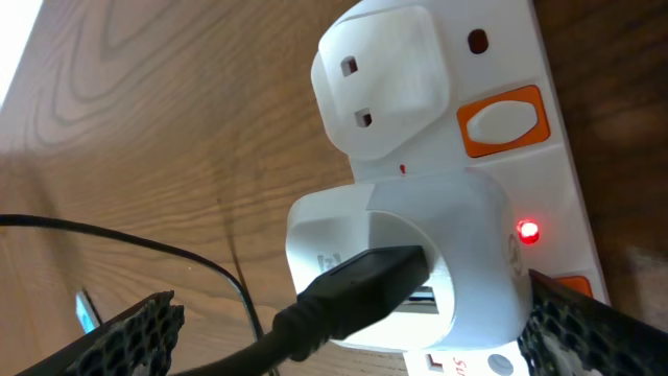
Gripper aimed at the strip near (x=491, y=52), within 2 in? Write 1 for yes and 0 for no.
0
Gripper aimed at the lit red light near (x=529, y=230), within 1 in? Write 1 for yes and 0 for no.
0
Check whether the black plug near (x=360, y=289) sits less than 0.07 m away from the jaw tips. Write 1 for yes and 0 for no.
1
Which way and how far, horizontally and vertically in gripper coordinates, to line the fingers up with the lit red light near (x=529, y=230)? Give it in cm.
right by 5.6 cm, up by 2.1 cm
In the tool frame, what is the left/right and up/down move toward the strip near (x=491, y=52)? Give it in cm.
right by 4.4 cm, up by 6.6 cm
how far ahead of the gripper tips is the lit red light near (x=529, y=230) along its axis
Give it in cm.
0.9 cm
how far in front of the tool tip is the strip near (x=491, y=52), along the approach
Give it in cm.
2.7 cm
